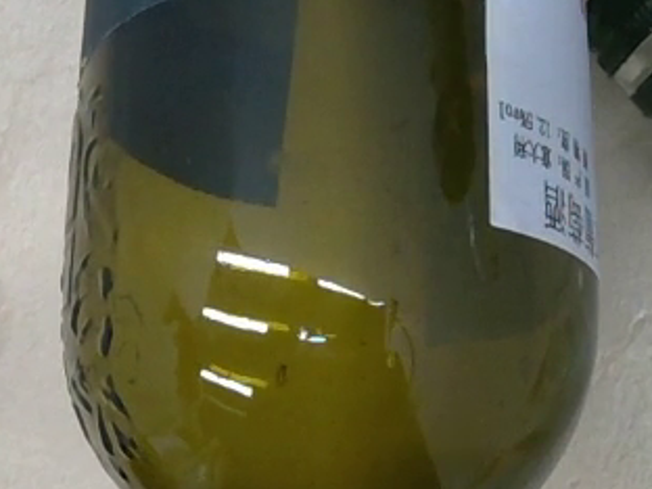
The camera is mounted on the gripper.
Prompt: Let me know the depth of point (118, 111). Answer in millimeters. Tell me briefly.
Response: The distance between the lens and point (118, 111) is 110 mm.

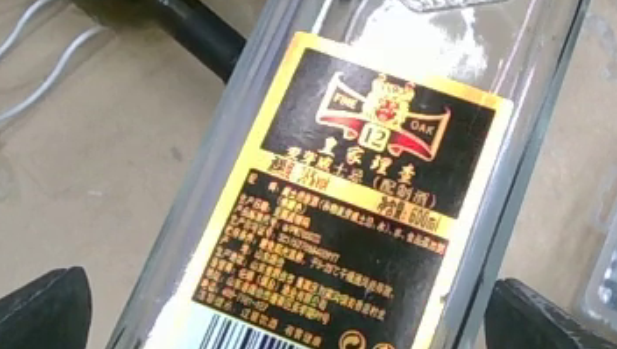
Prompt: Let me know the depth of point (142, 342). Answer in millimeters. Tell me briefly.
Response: The distance between the lens and point (142, 342) is 140 mm.

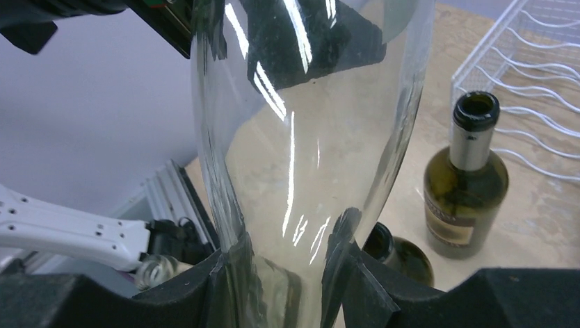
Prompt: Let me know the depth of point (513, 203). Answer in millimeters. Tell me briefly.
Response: The distance between the lens and point (513, 203) is 421 mm.

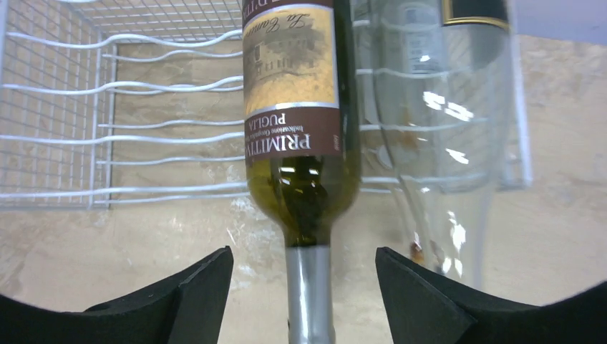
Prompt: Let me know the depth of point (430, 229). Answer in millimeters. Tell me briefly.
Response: The distance between the lens and point (430, 229) is 191 mm.

